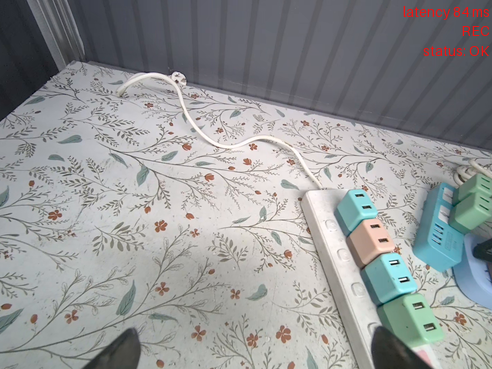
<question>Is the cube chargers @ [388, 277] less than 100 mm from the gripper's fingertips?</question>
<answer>no</answer>
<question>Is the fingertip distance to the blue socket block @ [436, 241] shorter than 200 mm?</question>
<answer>no</answer>
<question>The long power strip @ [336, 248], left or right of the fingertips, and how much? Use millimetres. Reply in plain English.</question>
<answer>The left/right gap between the gripper fingers and the long power strip @ [336, 248] measures 109 mm to the right.</answer>
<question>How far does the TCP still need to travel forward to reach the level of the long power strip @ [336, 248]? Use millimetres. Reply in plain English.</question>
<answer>The along-axis distance from the fingertips to the long power strip @ [336, 248] works out to 187 mm.</answer>
